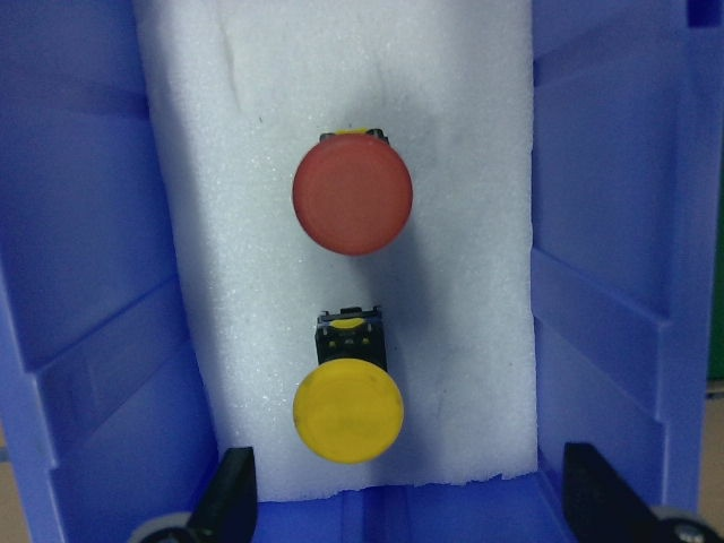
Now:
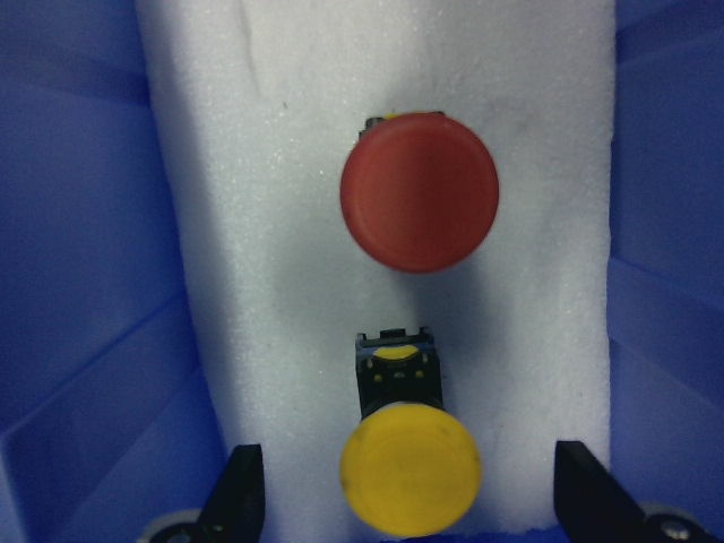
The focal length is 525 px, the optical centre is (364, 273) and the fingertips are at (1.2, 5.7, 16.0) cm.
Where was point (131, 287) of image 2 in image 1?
[133, 270]
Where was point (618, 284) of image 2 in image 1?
[539, 271]
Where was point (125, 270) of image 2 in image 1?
[127, 255]
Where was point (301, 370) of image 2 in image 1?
[274, 342]
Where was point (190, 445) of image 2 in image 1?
[181, 402]
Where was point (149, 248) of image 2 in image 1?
[148, 237]
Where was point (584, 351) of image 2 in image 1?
[512, 327]
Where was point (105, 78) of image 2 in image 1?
[113, 99]
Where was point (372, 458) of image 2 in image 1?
[317, 400]
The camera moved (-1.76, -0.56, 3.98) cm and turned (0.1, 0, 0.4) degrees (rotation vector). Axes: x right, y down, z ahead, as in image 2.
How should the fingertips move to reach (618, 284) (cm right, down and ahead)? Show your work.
Same point in image 1: (539, 271)
Lens distortion: small
Corrected for the turn = (539, 271) rotated by (-0.1, 0, -0.4) degrees = (539, 271)
Parallax in x = 539 − 618 = -79 px
Pixels from centre = 539 − 364 = 175 px
Depth = (focal length × move right − pixels from centre × move ahead) ÷ parallax = (525 × (-1.76) − 175 × 3.98) ÷ (-79) = (-924 − 696.5) ÷ (-79) = -1620.5 ÷ (-79) = 20.5 cm
Right of the camera = (x − centre x) × depth ÷ focal length = (618 − 364) × 20.5 ÷ 525 = 9.9 cm
Down from the camera = (y − centre y) × depth ÷ focal length = (284 − 273) × 20.5 ÷ 525 = 0.4 cm
From the fingertips = (right, down, depth) − fingertips = (9.9, 0.4, 20.5) − (1.2, 5.7, 16.0) = (8.7, -5.3, 4.5) cm
Would closing now pinch that exact spot? no
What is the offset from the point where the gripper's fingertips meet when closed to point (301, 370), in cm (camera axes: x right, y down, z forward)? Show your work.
Same point in image 1: (274, 342)
Lens distortion: small
Corrected for the turn = (274, 342) rotated by (-0.1, 0, -0.4) degrees = (274, 344)
Parallax in x = 274 − 301 = -27 px
Pixels from centre = 274 − 364 = -90 px
Depth = (focal length × move right − pixels from centre × move ahead) ÷ parallax = (525 × (-1.76) − (-90) × 3.98) ÷ (-27) = (-924 − (-358.2)) ÷ (-27) = -565.8 ÷ (-27) = 21.0 cm
Right of the camera = (x − centre x) × depth ÷ focal length = (301 − 364) × 21.0 ÷ 525 = -2.5 cm
Down from the camera = (y − centre y) × depth ÷ focal length = (370 − 273) × 21.0 ÷ 525 = 3.9 cm
From the fingertips = (right, down, depth) − fingertips = (-2.5, 3.9, 21.0) − (1.2, 5.7, 16.0) = (-3.7, -1.8, 5.0) cm
Would closing now pinch that exact spot? no
